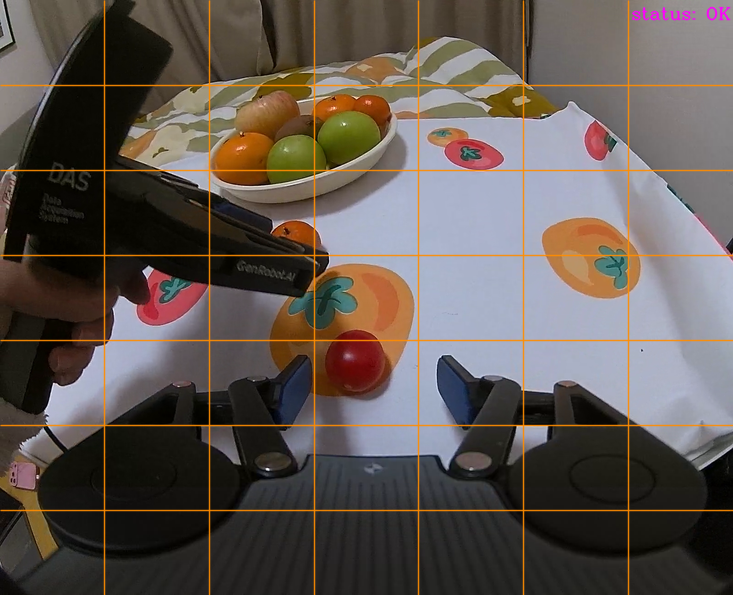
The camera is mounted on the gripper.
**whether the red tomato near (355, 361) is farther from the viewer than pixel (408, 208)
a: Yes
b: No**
b

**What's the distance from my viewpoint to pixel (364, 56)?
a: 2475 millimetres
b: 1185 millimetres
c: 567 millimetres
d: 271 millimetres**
b

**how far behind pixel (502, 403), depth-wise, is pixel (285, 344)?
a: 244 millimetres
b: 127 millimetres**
b

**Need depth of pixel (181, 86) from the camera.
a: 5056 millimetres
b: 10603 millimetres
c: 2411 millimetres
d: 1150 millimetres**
d

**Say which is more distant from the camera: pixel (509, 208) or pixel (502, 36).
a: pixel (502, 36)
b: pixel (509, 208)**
a

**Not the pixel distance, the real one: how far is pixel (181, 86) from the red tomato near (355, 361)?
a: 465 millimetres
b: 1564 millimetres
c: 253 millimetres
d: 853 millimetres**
b

